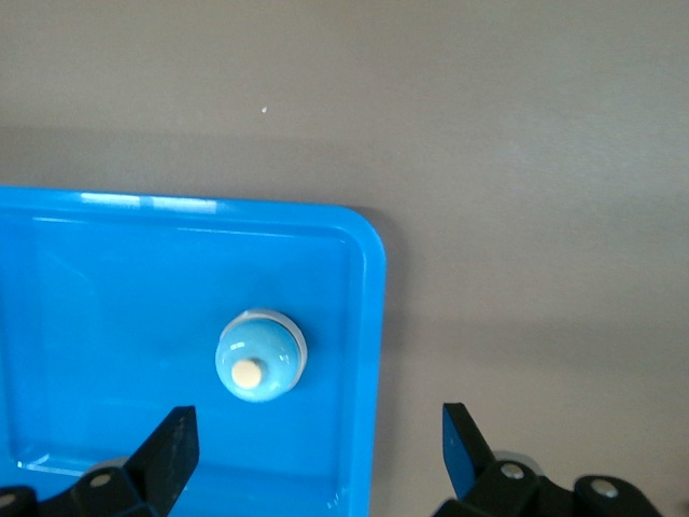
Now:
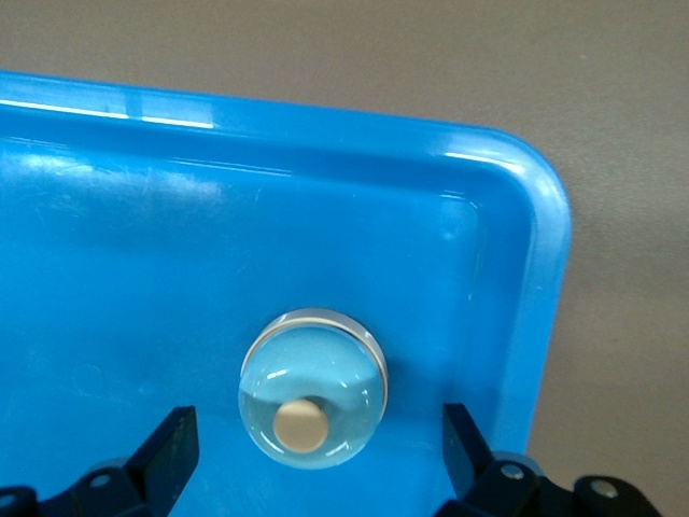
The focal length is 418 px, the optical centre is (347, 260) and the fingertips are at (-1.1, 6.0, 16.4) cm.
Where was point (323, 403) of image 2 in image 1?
[258, 361]
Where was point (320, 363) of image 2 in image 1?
[258, 339]
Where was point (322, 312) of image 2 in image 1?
[263, 311]
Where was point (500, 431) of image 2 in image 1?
[360, 373]
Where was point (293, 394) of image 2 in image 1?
[243, 357]
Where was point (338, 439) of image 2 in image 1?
[269, 381]
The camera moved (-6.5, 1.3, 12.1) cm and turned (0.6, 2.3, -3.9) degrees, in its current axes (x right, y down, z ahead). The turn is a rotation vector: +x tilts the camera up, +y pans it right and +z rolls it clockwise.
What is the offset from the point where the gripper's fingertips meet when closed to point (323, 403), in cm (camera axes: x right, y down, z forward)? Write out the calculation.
Same point in image 1: (258, 361)
Lens distortion: small
Without the rotation = (258, 361) rotated by (-0.6, -2.3, 3.9) degrees = (233, 360)
Parallax in x = 233 - 323 = -90 px
Pixels from centre = 233 - 347 = -114 px
Depth = (focal length × move right - pixels from centre × move ahead) / parallax = (418 × (-6.5) - (-114) × 12.1) / (-90) = (-2717 - (-1379.4)) / (-90) = -1337.6 / (-90) = 14.9 cm
Right of the camera = (x - centre x) × depth / focal length = (323 - 347) × 14.9 / 418 = -0.9 cm
Down from the camera = (y - centre y) × depth / focal length = (403 - 260) × 14.9 / 418 = 5.1 cm
Offset = (right, down, depth) - fingertips = (-0.9, 5.1, 14.9) - (-1.1, 6.0, 16.4) = (0.2, -0.9, -1.5) cm
Would the fingertips close on that exact spot? maybe
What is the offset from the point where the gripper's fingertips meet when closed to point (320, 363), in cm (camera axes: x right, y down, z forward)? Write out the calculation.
Same point in image 1: (258, 339)
Lens distortion: small
Without the rotation = (258, 339) rotated by (-0.6, -2.3, 3.9) degrees = (235, 337)
Parallax in x = 235 - 320 = -85 px
Pixels from centre = 235 - 347 = -112 px
Depth = (focal length × move right - pixels from centre × move ahead) / parallax = (418 × (-6.5) - (-112) × 12.1) / (-85) = (-2717 - (-1355.2)) / (-85) = -1361.8 / (-85) = 16.0 cm
Right of the camera = (x - centre x) × depth / focal length = (320 - 347) × 16.0 / 418 = -1.0 cm
Down from the camera = (y - centre y) × depth / focal length = (363 - 260) × 16.0 / 418 = 3.9 cm
Offset = (right, down, depth) - fingertips = (-1.0, 3.9, 16.0) - (-1.1, 6.0, 16.4) = (0.1, -2.1, -0.4) cm
Would the fingertips close on that exact spot? no
